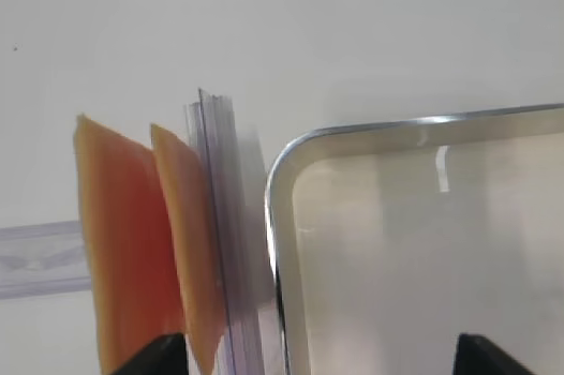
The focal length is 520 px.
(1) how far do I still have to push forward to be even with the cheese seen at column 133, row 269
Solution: 6.1 cm
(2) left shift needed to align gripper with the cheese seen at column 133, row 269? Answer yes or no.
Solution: Yes
